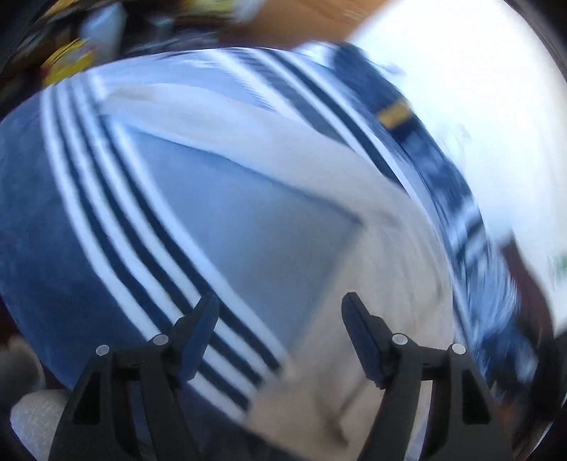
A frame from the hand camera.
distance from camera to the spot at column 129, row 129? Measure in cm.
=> 21.5 centimetres
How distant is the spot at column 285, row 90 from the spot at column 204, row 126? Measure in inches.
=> 11.3 inches
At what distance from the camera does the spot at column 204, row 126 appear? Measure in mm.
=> 281 millimetres
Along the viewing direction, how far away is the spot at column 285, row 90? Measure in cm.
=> 44.9 centimetres
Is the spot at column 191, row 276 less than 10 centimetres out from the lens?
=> no
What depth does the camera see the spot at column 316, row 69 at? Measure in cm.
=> 66.1 centimetres
